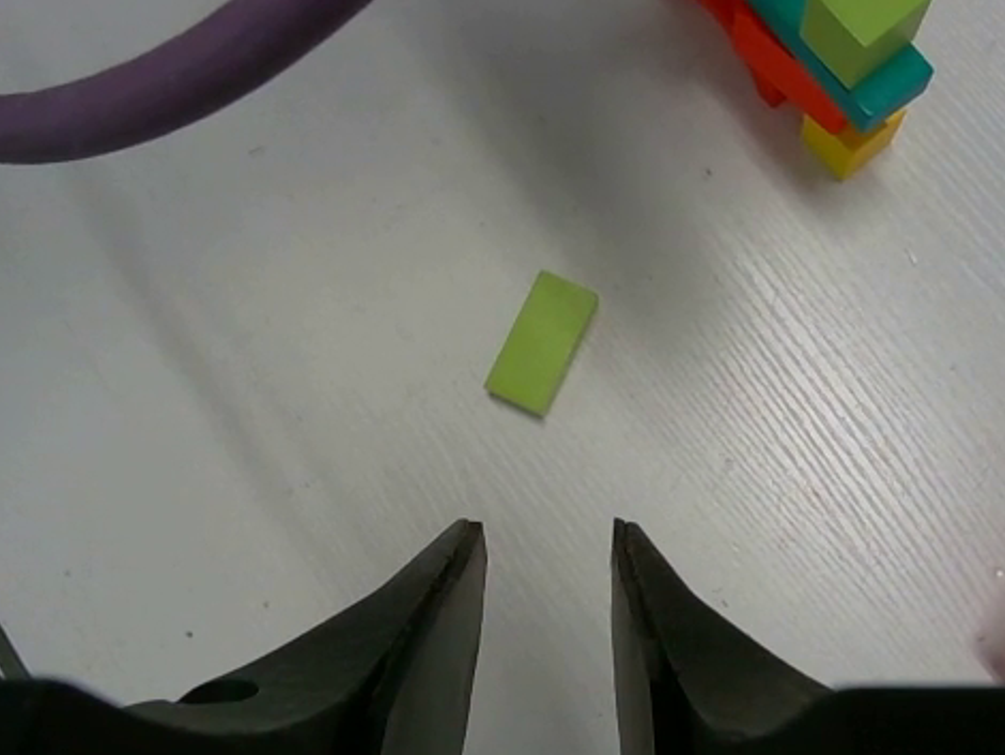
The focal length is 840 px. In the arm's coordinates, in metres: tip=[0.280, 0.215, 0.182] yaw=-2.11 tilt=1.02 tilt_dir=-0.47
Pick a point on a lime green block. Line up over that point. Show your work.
Lime green block: pixel (550, 324)
Going straight down, the gripper lands at: (621, 551)
Error right in the picture ≈ -0.026 m
Error up in the picture ≈ 0.085 m
Picture right, in the arm's axes = (cos(yaw), sin(yaw)) = (cos(-2.11), sin(-2.11)) = (-0.513, -0.858)
Picture up, in the arm's axes = (-sin(yaw), cos(yaw)) = (0.858, -0.513)
Move = error right · picture right + error up · picture up = -0.026 · (-0.513, -0.858) + 0.085 · (0.858, -0.513) = (0.086, -0.021) m
New position = tip + move = (0.280, 0.215) + (0.086, -0.021) = (0.366, 0.194) m
Length of the move = √(0.086² + (-0.021)²) = 0.089 m
Lined up to begin with (within 0.02 m)? 0.089 ≥ 0.02, so no
